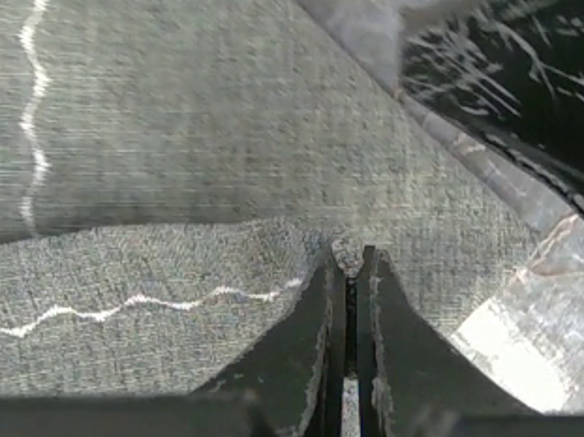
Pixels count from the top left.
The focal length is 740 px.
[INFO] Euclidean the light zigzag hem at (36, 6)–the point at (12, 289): 76 millimeters
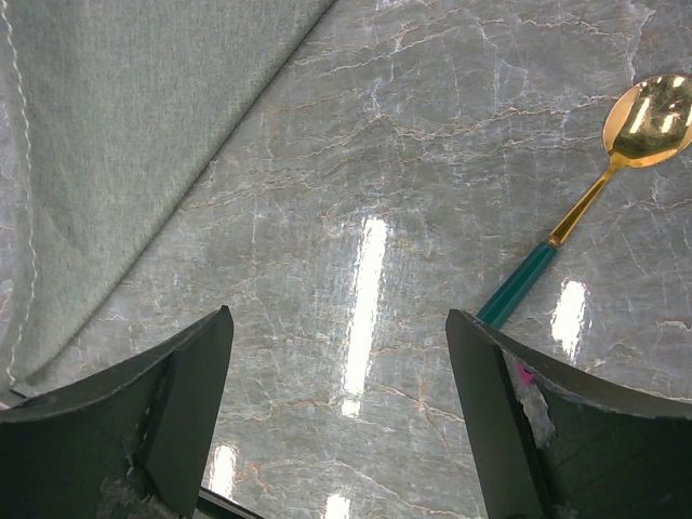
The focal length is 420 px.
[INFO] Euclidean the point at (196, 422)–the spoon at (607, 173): 240 millimeters
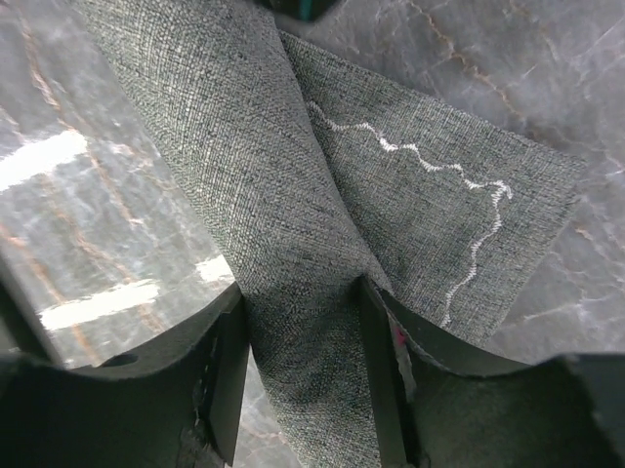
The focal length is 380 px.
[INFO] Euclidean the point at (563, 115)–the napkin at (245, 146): 111 millimeters
